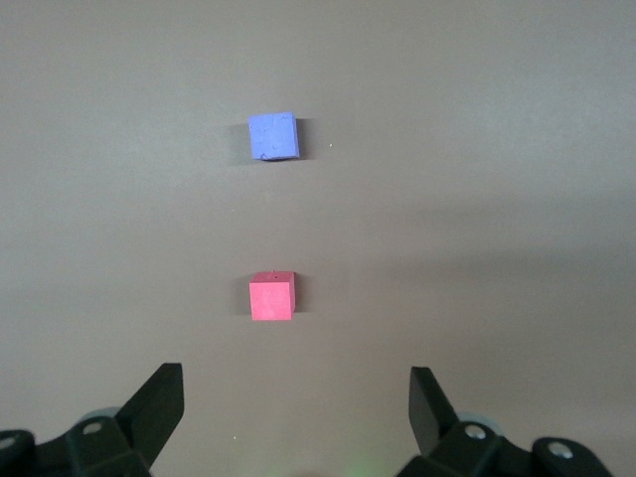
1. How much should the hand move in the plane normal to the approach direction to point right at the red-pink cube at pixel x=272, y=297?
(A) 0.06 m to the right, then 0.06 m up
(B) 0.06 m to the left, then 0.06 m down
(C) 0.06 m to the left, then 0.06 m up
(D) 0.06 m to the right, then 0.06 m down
B
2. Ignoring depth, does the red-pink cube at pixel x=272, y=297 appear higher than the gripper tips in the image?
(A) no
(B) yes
B
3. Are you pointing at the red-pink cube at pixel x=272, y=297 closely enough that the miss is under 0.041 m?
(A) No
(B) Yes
A
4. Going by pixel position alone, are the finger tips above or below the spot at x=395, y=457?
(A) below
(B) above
B
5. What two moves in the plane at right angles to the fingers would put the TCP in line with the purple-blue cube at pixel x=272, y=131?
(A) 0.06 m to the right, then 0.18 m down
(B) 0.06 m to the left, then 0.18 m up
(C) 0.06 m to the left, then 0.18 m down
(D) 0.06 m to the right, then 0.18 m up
B
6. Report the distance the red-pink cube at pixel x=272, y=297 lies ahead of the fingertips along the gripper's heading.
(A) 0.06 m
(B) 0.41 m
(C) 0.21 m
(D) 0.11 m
B
